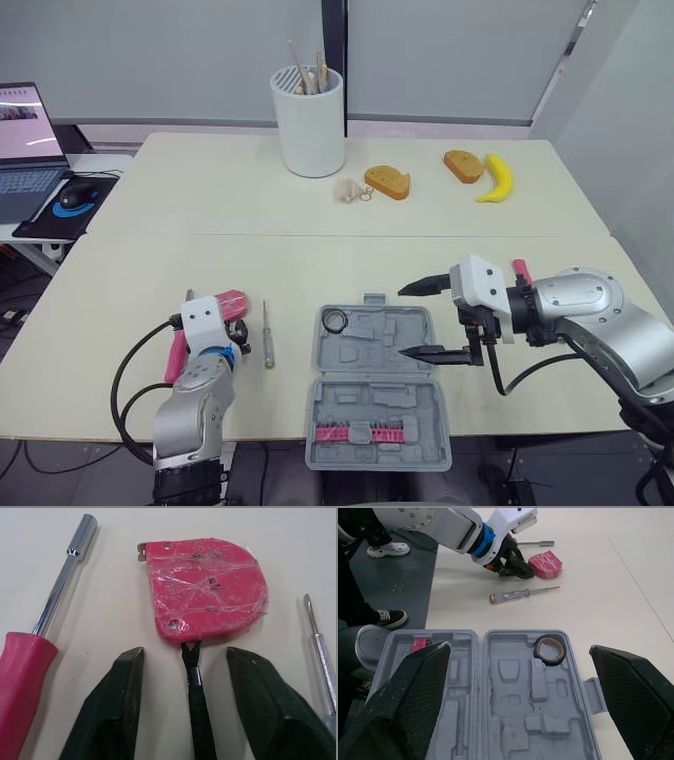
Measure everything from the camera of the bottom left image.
[request] The tape measure at <207, 594> width? Answer in a sentence.
[reply] It's about 57 millimeters across.
[request] What distance is the tape measure at <207, 594> from the camera at? Tell me briefly.
[reply] Roughly 99 millimeters.
